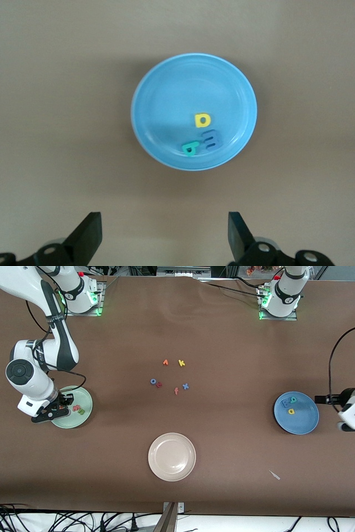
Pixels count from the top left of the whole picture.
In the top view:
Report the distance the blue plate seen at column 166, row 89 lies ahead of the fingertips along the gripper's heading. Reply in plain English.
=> The gripper's remaining advance to be level with the blue plate seen at column 166, row 89 is 0.180 m.
